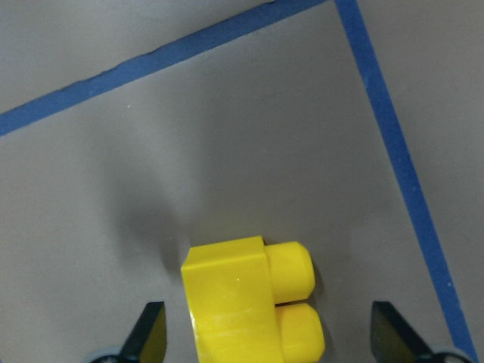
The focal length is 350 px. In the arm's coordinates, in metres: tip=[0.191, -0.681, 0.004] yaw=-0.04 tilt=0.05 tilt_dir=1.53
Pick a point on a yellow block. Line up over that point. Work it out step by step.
Yellow block: pixel (236, 280)
Where the gripper would land: (271, 308)
Error right in the picture: about -0.016 m
Error up in the picture: about 0.016 m
Picture right, in the arm's axes = (cos(yaw), sin(yaw)) = (cos(-0.04), sin(-0.04)) = (0.999, -0.040)
Picture up, in the arm's axes = (-sin(yaw), cos(yaw)) = (0.040, 0.999)
Move = error right * picture right + error up * picture up = -0.016 * (0.999, -0.040) + 0.016 * (0.040, 0.999) = (-0.015, 0.017) m
New position = tip + move = (0.191, -0.681) + (-0.015, 0.017) = (0.176, -0.664) m
Length of the move = sqrt((-0.015)^2 + 0.017^2) = 0.023 m
Lined up before the move (within 0.02 m)? 0.023 >= 0.02, so no
